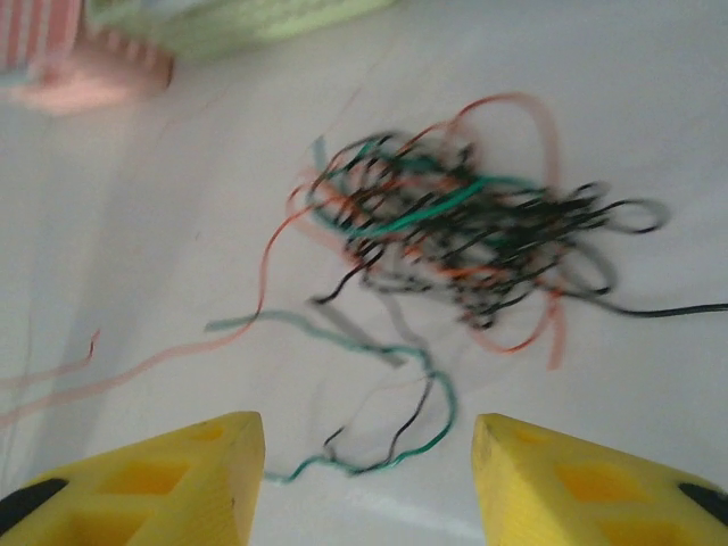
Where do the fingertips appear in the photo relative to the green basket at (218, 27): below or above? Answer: below
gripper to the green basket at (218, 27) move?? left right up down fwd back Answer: 10.1 cm left / 8.6 cm up / 27.3 cm forward
